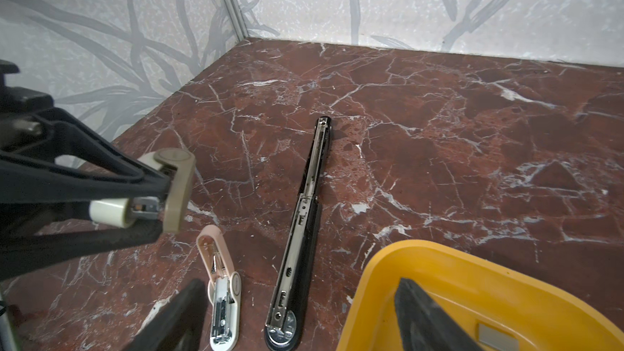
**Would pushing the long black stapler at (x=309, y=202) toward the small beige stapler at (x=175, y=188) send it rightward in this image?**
No

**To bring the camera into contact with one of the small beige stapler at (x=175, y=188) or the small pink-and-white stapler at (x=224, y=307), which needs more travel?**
The small pink-and-white stapler

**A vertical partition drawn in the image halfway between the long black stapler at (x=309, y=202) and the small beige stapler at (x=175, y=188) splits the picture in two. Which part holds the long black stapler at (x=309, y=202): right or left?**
Right

